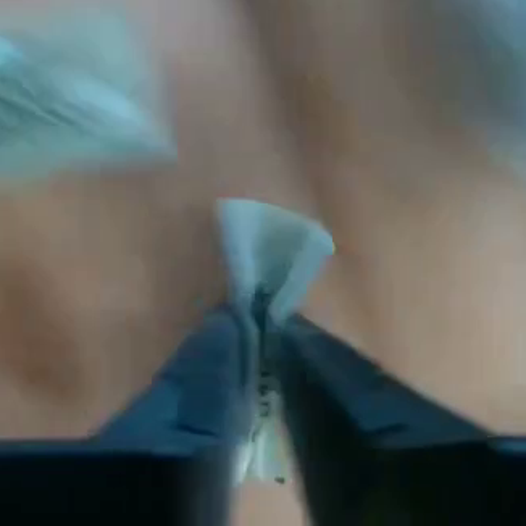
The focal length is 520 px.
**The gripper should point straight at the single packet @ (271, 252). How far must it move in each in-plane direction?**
Right 0.2 cm, up 1.6 cm

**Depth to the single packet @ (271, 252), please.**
Approx. 10.5 cm

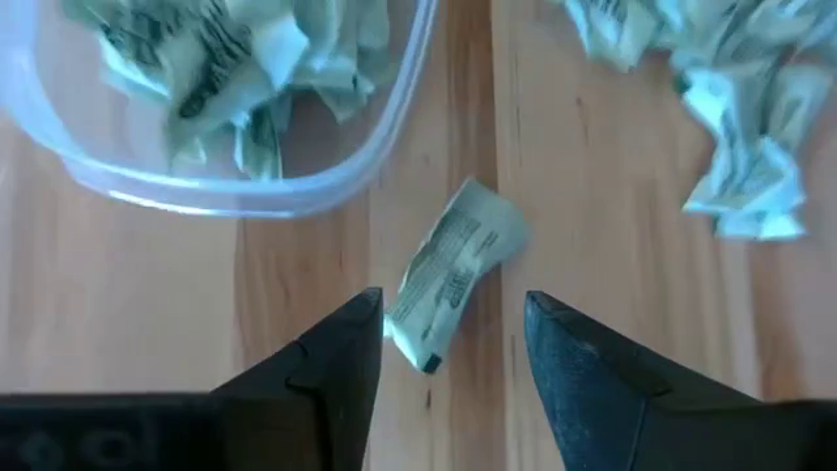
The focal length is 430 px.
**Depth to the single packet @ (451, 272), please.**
Approx. 13.5 cm

